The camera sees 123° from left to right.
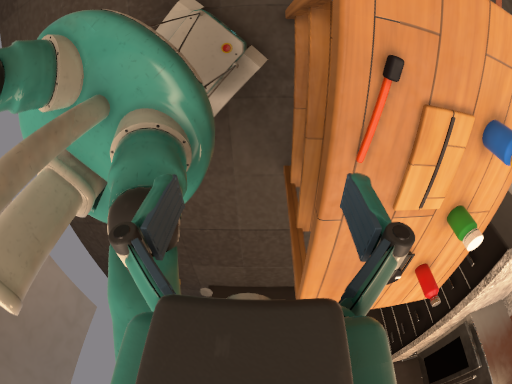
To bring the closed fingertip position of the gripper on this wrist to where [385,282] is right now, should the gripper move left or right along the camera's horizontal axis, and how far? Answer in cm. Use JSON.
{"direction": "right", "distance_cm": 4.8}

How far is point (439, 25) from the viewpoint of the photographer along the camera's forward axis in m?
0.220

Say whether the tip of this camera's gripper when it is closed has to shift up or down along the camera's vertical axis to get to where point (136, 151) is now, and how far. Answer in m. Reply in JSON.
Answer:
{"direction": "up", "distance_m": 0.059}

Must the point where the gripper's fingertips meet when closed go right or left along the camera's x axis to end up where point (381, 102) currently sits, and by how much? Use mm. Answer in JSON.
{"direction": "right", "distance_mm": 181}

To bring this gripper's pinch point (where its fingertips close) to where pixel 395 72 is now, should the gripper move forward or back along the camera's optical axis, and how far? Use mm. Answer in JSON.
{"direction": "forward", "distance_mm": 123}

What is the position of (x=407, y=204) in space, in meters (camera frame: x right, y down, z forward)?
(0.303, 0.025, 0.410)

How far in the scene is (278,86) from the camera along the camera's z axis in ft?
3.820

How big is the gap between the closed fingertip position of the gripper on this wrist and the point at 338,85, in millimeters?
254

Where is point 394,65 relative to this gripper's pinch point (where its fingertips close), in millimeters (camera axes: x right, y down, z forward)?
(185, -171, 118)

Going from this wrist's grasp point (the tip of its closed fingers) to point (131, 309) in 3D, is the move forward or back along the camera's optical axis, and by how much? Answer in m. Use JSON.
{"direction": "forward", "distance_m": 0.084}

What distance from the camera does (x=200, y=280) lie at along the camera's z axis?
2.307m

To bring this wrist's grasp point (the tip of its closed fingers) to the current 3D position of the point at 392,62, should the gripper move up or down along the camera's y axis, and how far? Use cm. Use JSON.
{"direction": "up", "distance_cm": 17.5}

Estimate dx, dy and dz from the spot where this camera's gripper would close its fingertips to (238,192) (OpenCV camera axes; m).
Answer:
(-0.121, 0.005, 1.460)

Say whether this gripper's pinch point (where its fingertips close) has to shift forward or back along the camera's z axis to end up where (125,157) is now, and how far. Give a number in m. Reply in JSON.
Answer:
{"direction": "forward", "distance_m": 0.179}

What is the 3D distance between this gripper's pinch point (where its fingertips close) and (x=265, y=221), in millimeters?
1632

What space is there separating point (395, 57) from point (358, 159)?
173 mm

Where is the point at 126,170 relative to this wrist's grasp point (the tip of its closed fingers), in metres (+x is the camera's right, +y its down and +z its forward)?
(-0.193, -0.030, 0.177)

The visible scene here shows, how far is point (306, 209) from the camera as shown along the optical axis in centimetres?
95.7
